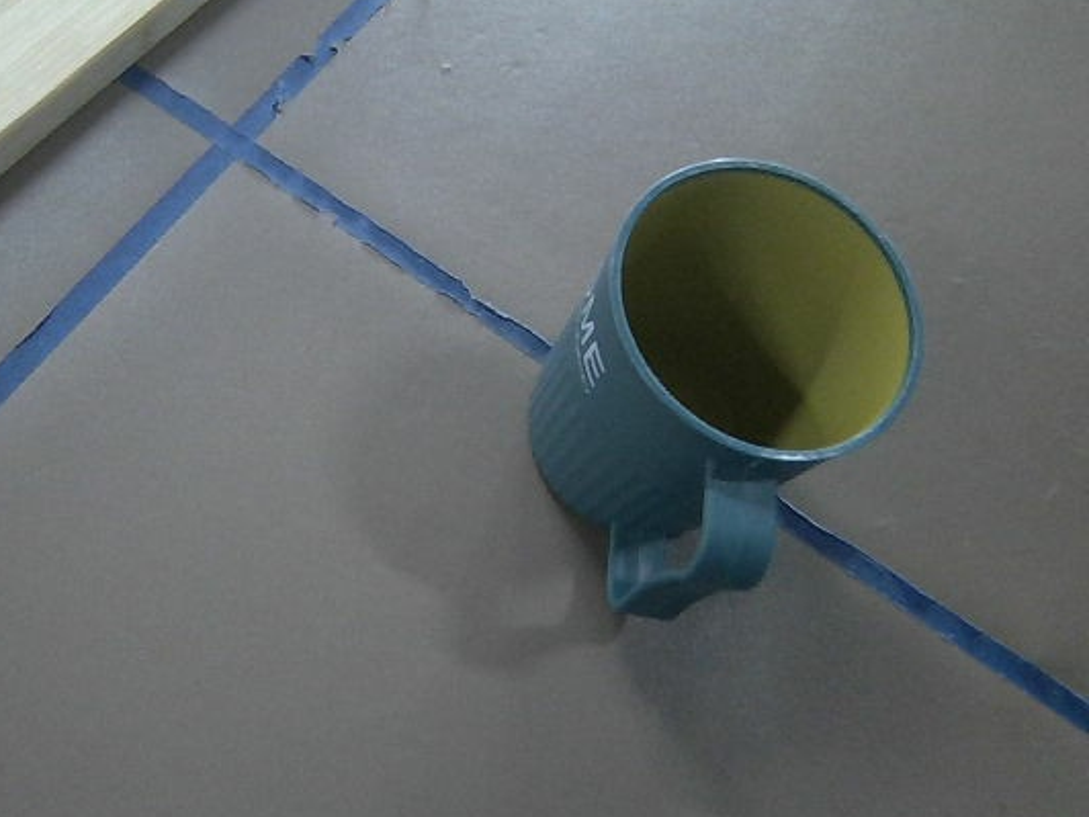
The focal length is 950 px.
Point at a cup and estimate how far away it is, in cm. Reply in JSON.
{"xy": [742, 345], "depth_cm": 31.2}
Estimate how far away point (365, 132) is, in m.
0.352
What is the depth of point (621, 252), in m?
0.237
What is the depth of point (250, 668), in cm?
27.7
